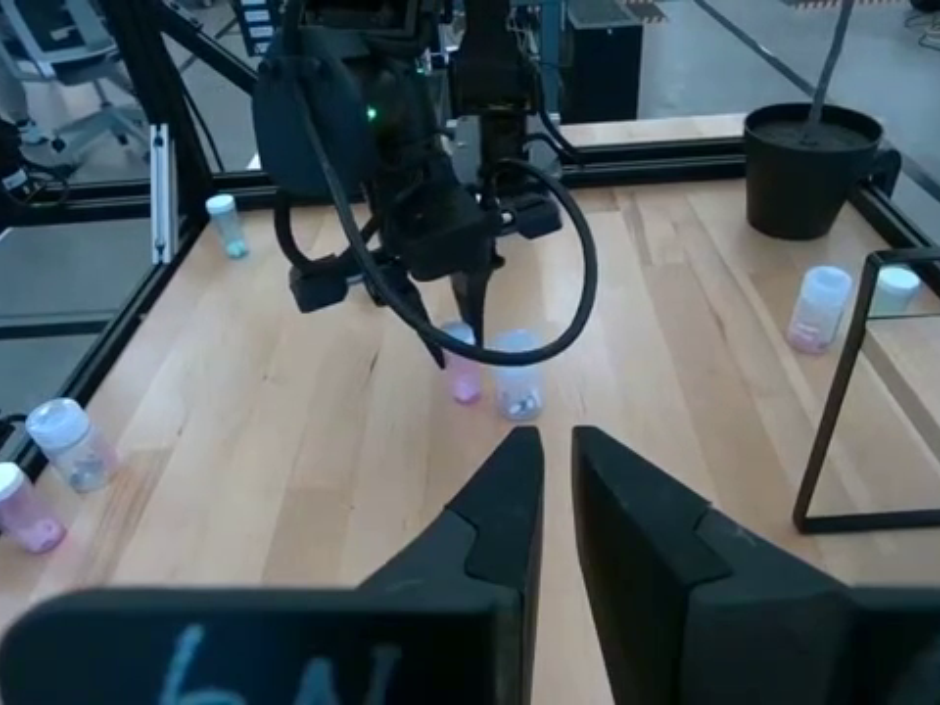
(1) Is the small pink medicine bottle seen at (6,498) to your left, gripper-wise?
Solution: Yes
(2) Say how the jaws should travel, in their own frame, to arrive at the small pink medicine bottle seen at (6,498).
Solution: 30.1 cm left, 15.8 cm down, 21.8 cm forward
